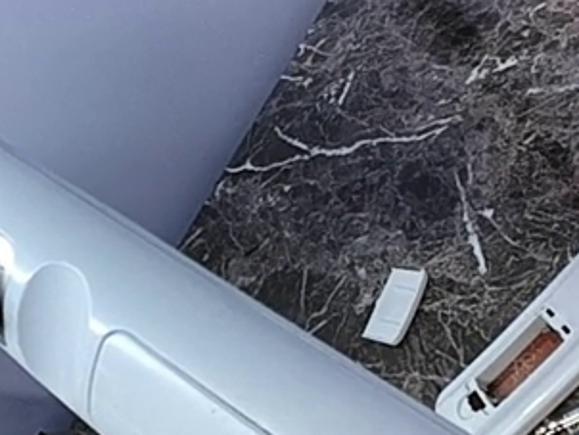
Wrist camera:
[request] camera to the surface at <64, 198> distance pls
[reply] 13.0cm
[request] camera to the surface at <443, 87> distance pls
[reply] 48.7cm
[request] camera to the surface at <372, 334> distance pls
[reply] 40.4cm
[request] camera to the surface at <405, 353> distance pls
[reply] 37.9cm
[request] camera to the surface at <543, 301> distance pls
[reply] 30.7cm
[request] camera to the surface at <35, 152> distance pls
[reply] 61.2cm
